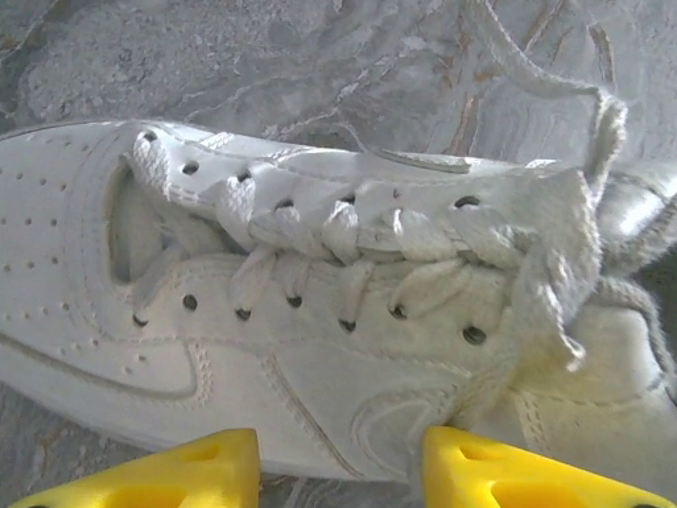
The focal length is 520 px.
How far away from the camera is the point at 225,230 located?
0.366 ft

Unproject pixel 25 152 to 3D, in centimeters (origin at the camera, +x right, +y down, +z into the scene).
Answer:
(-8.3, -2.7, 13.7)

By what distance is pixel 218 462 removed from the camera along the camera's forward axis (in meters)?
0.076

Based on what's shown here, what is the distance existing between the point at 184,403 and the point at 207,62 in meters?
0.134

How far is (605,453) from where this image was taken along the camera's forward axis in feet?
0.282

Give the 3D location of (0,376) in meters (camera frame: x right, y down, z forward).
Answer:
(-0.098, 0.036, 0.148)

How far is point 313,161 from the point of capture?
0.390 ft

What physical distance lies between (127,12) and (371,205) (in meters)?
0.167

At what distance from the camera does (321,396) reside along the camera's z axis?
4.46 inches

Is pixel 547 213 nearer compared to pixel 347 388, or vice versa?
pixel 547 213

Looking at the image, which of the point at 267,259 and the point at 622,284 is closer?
the point at 622,284

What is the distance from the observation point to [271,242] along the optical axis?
105 mm

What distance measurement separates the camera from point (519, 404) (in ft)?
0.290

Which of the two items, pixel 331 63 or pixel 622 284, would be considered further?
pixel 331 63

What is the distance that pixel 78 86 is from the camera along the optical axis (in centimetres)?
20.2

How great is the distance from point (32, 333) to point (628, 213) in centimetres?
13.8

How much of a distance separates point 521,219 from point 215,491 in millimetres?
60

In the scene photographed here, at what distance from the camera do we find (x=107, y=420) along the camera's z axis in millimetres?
142

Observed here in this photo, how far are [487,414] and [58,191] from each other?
11.1 centimetres

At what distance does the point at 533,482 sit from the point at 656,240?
0.042m

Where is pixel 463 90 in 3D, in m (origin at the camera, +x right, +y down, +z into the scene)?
(0.047, -0.062, 0.197)

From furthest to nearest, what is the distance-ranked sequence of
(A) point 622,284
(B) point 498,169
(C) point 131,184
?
(C) point 131,184 > (B) point 498,169 > (A) point 622,284

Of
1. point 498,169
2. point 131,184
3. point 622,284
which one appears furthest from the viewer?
point 131,184
